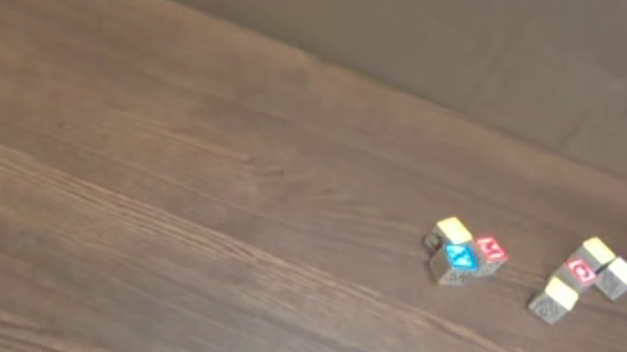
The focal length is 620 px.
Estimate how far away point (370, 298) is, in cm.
59.1
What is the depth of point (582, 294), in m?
0.674
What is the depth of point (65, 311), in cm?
49.8
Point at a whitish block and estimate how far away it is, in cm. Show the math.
Position in the image: (453, 262)
Edge pixels: (433, 276), (474, 251)
Size in the image = sqrt((474 - 433)**2 + (276 - 251)**2) = 48 px
Real size ~ 4.8 cm
Depth = focal length * real size / size in the image = 620 * 4.8 / 48 = 62.0 cm
